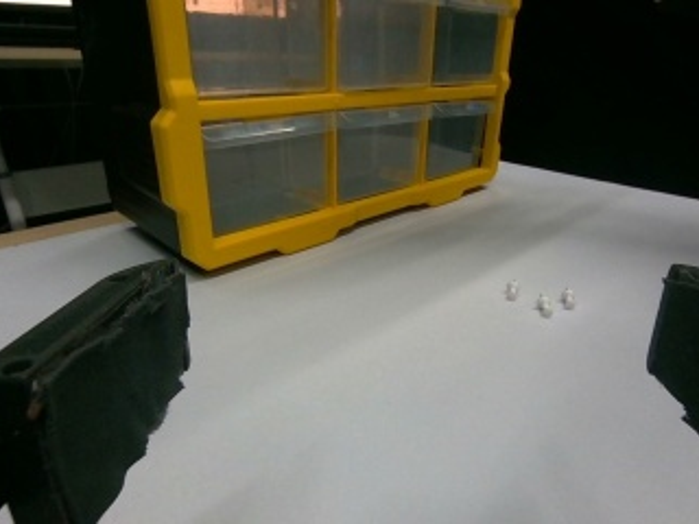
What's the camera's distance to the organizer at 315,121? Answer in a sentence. The depth is 0.367 m.
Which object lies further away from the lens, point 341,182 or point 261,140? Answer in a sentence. The more distant is point 341,182.
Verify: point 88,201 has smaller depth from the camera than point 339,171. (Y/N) N
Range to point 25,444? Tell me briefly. About 0.059 m.
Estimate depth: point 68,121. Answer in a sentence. Its depth is about 1.566 m.
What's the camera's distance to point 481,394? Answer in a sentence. Point 481,394 sits about 0.236 m away.
